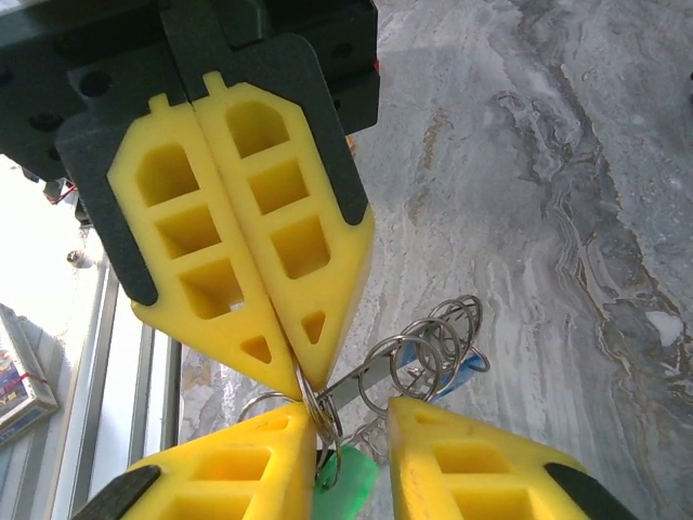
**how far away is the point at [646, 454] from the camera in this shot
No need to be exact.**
21 centimetres

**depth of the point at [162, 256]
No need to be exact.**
8 centimetres

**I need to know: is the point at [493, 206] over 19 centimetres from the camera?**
yes

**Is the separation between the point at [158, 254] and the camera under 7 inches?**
yes

